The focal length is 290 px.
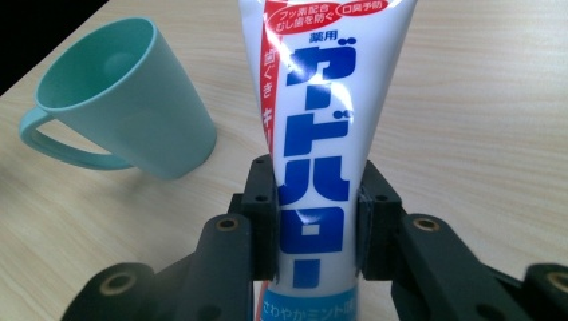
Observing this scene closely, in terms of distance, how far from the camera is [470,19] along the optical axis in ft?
0.818

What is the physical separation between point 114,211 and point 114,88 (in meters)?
0.128

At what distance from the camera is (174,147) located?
0.217m

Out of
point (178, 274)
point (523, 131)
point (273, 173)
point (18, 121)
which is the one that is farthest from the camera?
point (18, 121)

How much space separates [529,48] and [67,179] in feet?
1.364

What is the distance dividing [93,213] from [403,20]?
27.5 centimetres

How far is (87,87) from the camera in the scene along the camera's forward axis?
0.218m

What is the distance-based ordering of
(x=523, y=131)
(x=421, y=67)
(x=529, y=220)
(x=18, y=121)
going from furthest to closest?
(x=18, y=121), (x=421, y=67), (x=523, y=131), (x=529, y=220)

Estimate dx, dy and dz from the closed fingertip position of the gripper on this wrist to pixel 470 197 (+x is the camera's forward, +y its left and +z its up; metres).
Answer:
(0.061, -0.103, -0.016)

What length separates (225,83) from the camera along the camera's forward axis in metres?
0.295

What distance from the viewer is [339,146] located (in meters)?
0.081

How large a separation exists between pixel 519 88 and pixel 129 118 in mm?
262

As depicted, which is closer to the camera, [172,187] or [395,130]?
[395,130]

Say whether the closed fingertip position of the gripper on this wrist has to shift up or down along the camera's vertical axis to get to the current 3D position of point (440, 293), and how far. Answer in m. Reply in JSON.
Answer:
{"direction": "down", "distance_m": 0.017}

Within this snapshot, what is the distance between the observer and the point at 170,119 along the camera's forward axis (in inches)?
7.86

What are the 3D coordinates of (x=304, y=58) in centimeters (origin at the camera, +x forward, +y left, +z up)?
(8.0, -0.6, 2.8)

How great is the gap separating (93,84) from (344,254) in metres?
0.231

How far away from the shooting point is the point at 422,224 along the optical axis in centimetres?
7.2

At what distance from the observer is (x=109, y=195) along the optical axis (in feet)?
0.840

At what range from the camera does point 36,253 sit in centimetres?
24.3

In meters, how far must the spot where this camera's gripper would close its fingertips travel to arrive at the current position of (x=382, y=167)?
0.104

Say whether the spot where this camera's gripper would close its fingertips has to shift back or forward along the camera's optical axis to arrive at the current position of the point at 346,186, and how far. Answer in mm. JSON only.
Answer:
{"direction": "back", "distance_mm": 30}

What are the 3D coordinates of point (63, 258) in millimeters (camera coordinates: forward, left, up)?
(233, 177, -80)

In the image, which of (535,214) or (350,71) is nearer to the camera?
(350,71)

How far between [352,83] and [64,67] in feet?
0.718

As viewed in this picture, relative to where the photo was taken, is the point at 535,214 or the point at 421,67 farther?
the point at 421,67

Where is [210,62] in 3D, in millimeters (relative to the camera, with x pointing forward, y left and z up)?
(322, 80, 109)
